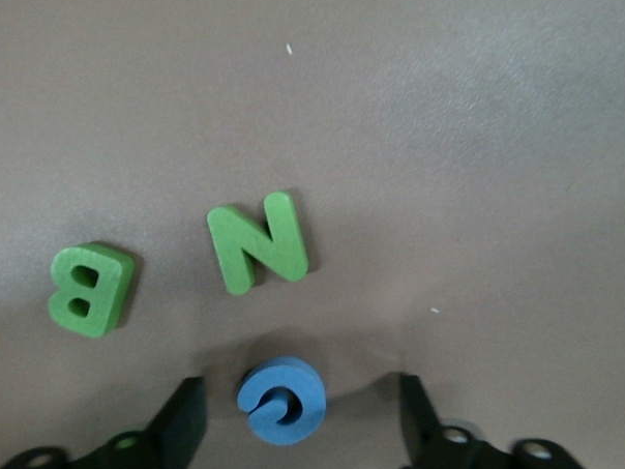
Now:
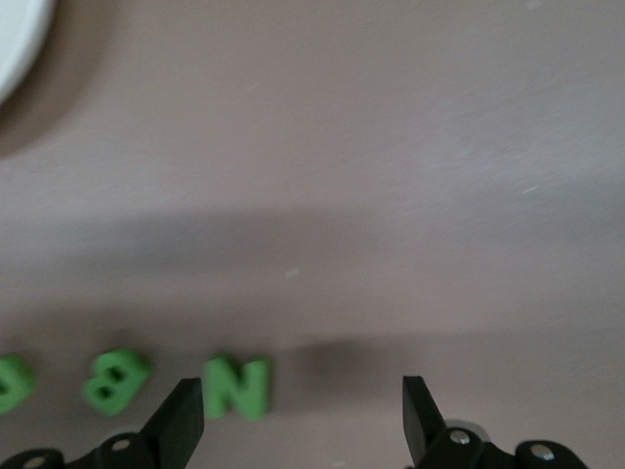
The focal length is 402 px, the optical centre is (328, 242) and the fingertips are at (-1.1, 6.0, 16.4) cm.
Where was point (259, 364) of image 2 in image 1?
[281, 197]
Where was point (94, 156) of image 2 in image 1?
out of view
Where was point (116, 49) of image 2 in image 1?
out of view
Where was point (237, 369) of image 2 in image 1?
[254, 218]
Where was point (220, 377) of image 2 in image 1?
[236, 226]
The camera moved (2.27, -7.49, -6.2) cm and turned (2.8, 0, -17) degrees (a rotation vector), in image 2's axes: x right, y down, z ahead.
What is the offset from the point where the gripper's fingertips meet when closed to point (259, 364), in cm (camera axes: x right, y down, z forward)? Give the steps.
Match in image 1: (281, 197)
Lens distortion: small
Corrected for the turn = (281, 197) rotated by (-2.8, 0, 17) degrees = (293, 205)
Shift in y = 205 - 364 = -159 px
Pixels from centre = 205 - 242 = -37 px
Depth = (focal length * move down - pixels from centre * move ahead) / shift = (402 * (-7.49) - (-37) * (-6.2)) / (-159) = (-3010.98 - 229.4) / (-159) = -3240.38 / (-159) = 20.4 cm
Right of the camera = (x - centre x) * depth / focal length = (259 - 328) * 20.4 / 402 = -3.5 cm
Down from the camera = (y - centre y) * depth / focal length = (364 - 242) * 20.4 / 402 = 6.2 cm
From the fingertips = (right, down, depth) - fingertips = (-3.5, 6.2, 20.4) - (-1.1, 6.0, 16.4) = (-2.4, 0.2, 4.0) cm
Between the fingers? no
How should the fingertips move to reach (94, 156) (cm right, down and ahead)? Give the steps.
Match in image 1: out of view, so can't triangulate
Depth by eye ≈ 20.4 cm
Right of the camera = (x - centre x) * depth / focal length = (94 - 328) * 20.4 / 402 = -11.9 cm
Down from the camera = (y - centre y) * depth / focal length = (156 - 242) * 20.4 / 402 = -4.4 cm
From the fingertips = (right, down, depth) - fingertips = (-11.9, -4.4, 20.4) - (-1.1, 6.0, 16.4) = (-10.8, -10.4, 4.0) cm
Between the fingers? no
